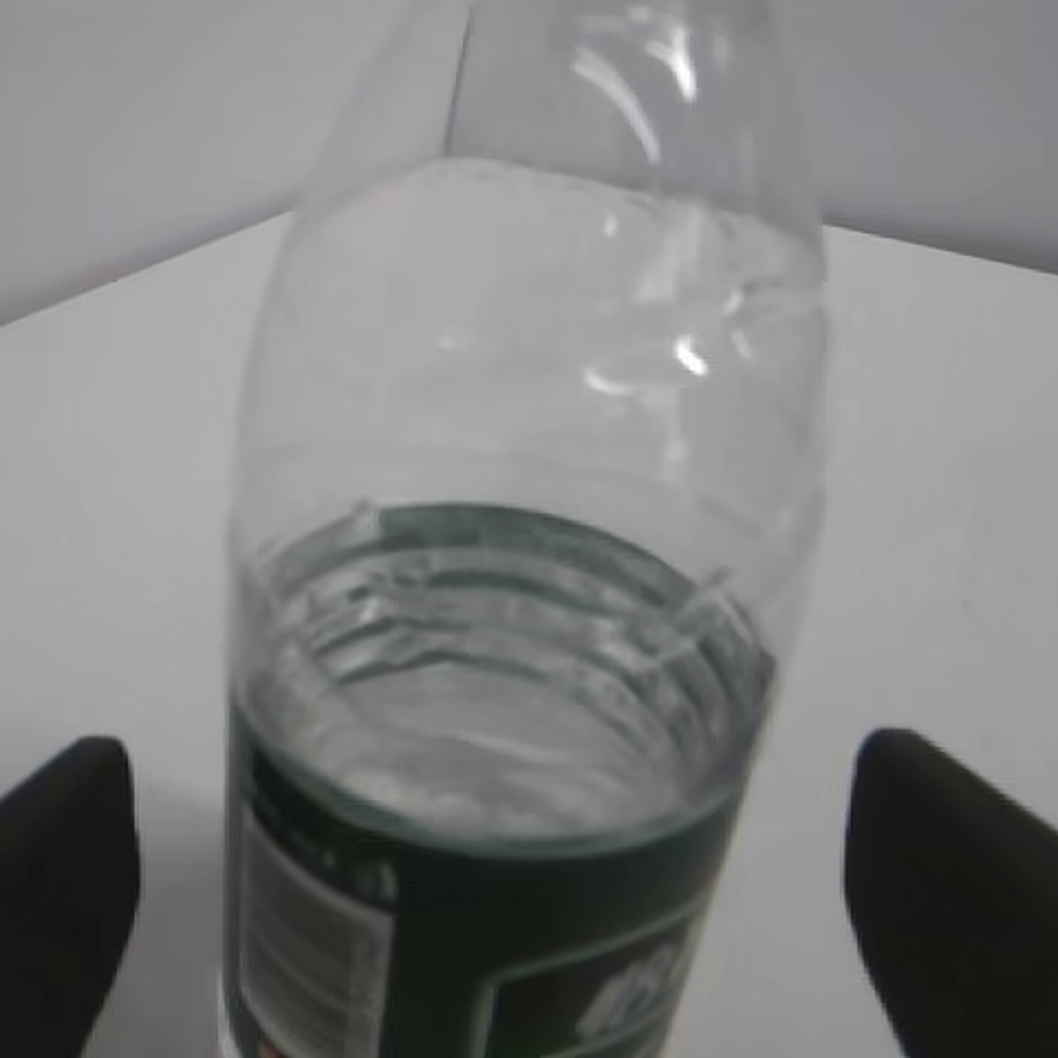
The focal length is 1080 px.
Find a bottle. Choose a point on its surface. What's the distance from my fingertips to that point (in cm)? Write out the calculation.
Where the fingertips would meet: at (494, 813), depth ≈ 12.0 cm
Bottle: at (530, 461), depth ≈ 34.0 cm
Forward = object depth - fingertip depth = 34.0 - 12.0 = 22.0 cm
Right of the fingertips ≈ 1.6 cm
Down from the fingertips ≈ -4.5 cm
Straight-line distance = sqrt(forward^2 + right^2 + down^2) = sqrt(22.0^2 + 1.6^2 + (-4.5)^2) = 22.5 cm
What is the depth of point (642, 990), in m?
0.11
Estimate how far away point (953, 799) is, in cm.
10.0
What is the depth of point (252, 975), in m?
0.12
